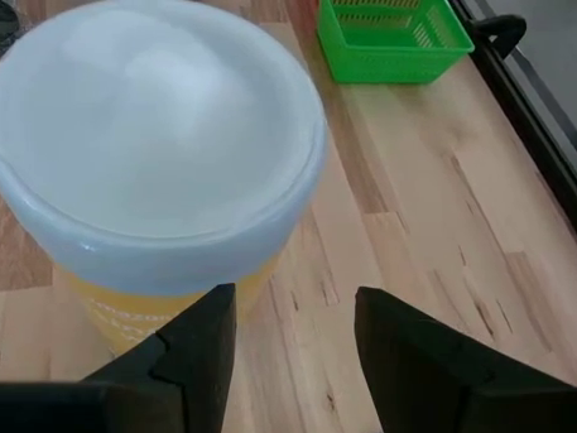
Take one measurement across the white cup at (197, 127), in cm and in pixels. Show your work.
Real span ≈ 10.4 cm
Endpoints: (38, 242), (295, 58)
Span in pixels = √((295 - 38)² + (242 - 58)²) = 316 px
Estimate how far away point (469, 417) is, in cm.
5.8
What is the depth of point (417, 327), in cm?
7.9
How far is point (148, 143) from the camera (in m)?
0.12
